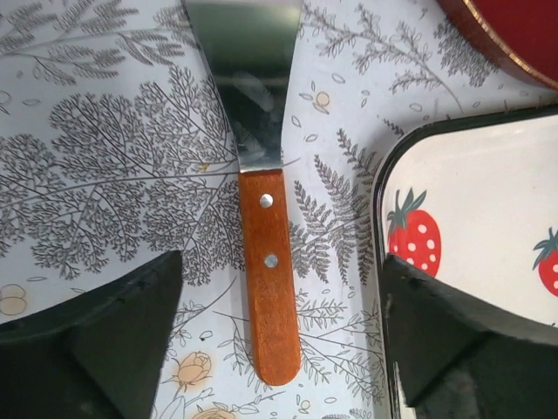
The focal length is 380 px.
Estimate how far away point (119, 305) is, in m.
0.089
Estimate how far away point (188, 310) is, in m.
0.196
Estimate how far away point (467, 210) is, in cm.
23.5
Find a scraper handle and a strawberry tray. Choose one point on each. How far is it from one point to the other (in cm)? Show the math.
Scraper handle: at (264, 223), depth ≈ 18.8 cm
Strawberry tray: at (513, 191), depth ≈ 24.4 cm
Offset across the image ≈ 16.2 cm
Depth offset = 24.4 - 18.8 = 5.6 cm
Distance = √(offset across the image² + depth offset²) = √(16.2² + 5.6²) = 17.1 cm
